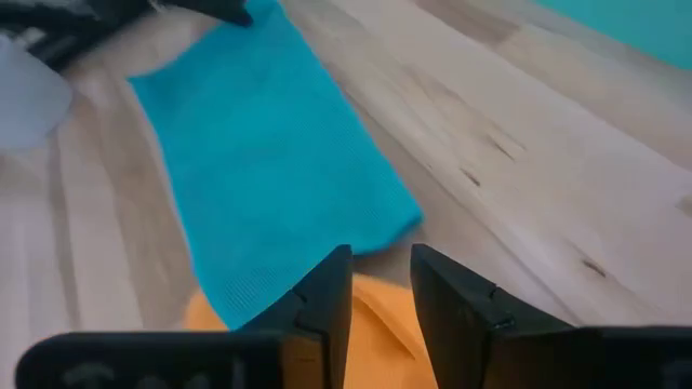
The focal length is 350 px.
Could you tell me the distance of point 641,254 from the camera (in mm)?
170

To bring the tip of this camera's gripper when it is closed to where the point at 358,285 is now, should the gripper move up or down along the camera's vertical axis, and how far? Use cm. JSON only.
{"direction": "down", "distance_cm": 2.8}

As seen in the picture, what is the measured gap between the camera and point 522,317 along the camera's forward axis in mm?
61

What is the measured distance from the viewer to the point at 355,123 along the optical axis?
24.5cm

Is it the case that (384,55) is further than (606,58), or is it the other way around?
(384,55)

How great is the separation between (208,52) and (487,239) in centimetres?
31.3

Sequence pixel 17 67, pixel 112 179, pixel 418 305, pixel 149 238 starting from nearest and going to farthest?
pixel 418 305 → pixel 149 238 → pixel 112 179 → pixel 17 67

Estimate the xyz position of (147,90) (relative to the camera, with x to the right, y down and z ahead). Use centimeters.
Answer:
(-20.2, -10.7, 35.0)

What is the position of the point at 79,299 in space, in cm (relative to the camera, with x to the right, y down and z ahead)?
(-20.0, 7.7, 25.8)

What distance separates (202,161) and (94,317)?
13.5cm

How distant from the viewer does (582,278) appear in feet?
0.567

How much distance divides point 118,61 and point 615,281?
50.9 cm

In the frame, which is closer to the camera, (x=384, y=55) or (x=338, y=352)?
(x=338, y=352)

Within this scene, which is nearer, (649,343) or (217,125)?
(649,343)

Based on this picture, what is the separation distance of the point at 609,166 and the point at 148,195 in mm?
326

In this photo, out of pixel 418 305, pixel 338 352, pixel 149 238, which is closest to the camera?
pixel 338 352

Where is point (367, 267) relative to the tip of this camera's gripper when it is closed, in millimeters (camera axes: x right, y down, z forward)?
(0, 23, 98)

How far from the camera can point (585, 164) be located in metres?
0.198

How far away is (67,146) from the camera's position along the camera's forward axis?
357 mm

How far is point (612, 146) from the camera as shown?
19.9 centimetres

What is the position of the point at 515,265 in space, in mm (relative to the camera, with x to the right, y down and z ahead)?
(88, 37, 185)

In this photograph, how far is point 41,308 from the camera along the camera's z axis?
0.265 m

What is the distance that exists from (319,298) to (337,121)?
19.7cm

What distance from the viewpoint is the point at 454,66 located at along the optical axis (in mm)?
259

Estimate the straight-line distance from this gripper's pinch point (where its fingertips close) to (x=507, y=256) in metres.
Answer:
0.109

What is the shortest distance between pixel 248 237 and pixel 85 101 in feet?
1.021

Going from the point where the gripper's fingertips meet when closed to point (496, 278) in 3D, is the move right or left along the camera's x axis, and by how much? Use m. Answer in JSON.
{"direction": "right", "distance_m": 0.068}
